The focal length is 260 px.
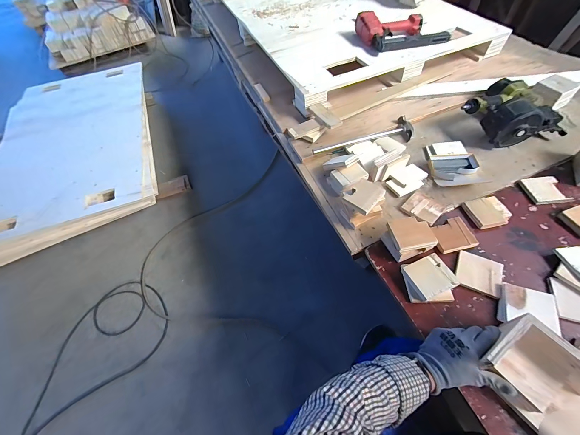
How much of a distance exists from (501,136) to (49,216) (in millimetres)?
1920

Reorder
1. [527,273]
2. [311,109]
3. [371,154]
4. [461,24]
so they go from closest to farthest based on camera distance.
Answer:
[527,273]
[371,154]
[311,109]
[461,24]

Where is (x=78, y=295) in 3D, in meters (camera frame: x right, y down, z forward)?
(-1.038, 0.385, 1.264)

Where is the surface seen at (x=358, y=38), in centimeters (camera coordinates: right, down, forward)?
(27.9, -73.3, 105.4)

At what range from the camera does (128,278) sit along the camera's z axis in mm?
1335

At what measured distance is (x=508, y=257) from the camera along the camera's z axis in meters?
0.612

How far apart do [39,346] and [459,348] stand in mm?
1585

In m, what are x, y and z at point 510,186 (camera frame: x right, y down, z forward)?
(0.619, -0.088, 0.723)

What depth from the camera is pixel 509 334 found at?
44.3 centimetres

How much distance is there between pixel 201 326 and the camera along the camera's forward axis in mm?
1189

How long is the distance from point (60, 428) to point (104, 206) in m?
0.934

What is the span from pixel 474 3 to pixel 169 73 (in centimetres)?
231.7

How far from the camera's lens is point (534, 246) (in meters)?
0.627

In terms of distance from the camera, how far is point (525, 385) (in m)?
0.438

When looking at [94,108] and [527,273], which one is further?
[94,108]

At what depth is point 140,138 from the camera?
152.4 centimetres

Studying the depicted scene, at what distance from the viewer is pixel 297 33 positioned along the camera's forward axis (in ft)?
3.631

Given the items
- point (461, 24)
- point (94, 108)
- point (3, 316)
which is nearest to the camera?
point (461, 24)

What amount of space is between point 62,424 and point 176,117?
1643 millimetres

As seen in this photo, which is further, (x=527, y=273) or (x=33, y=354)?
(x=33, y=354)

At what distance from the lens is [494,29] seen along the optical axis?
95.9 cm

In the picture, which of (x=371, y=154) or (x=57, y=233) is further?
(x=57, y=233)

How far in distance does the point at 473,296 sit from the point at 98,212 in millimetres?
1576
